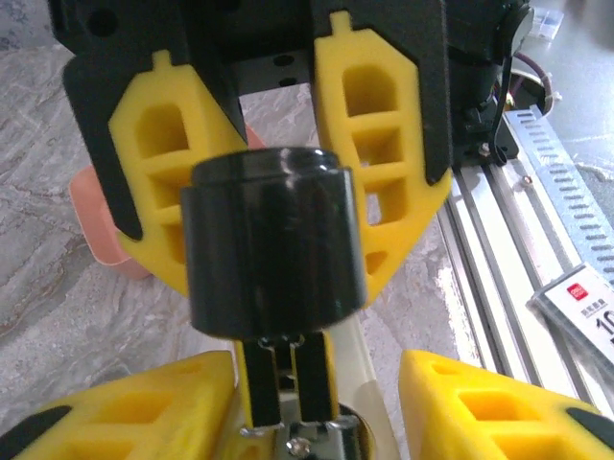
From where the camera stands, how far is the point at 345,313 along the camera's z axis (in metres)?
0.053

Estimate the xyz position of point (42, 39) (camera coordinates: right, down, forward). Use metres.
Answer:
(-0.475, -0.337, 0.658)

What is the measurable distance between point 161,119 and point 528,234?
0.347 metres

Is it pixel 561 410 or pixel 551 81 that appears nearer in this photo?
pixel 561 410

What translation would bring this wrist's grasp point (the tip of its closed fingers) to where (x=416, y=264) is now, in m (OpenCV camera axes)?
(0.092, -0.005, 0.240)

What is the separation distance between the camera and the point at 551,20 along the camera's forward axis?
0.485 metres

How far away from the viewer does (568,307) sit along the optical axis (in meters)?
0.286

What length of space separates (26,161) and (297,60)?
1.589ft

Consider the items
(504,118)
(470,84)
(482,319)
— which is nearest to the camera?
(482,319)

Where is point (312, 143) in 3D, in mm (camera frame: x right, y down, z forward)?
(1, -98, 425)

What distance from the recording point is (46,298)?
1.137 feet

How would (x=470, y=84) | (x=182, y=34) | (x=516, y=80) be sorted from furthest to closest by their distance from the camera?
(x=516, y=80), (x=470, y=84), (x=182, y=34)

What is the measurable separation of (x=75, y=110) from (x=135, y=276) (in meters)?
0.295

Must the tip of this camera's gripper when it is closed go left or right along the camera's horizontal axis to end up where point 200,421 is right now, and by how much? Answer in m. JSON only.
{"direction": "left", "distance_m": 0.020}

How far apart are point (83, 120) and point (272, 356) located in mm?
61

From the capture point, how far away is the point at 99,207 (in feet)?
1.291

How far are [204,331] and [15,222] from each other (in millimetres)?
461

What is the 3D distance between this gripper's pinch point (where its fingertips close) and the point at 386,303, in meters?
0.233

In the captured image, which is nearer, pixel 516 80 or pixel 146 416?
pixel 146 416

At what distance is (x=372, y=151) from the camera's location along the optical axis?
0.293 feet

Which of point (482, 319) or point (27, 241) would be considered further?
point (27, 241)

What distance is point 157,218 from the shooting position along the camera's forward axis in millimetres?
81

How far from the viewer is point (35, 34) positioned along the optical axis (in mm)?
650

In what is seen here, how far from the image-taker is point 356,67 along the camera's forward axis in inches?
2.99

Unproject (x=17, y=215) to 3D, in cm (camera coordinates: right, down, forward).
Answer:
(-32.1, -1.7, 40.6)

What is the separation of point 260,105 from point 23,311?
331 millimetres

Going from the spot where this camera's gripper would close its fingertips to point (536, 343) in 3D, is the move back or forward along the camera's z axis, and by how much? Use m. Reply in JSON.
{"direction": "forward", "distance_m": 0.194}
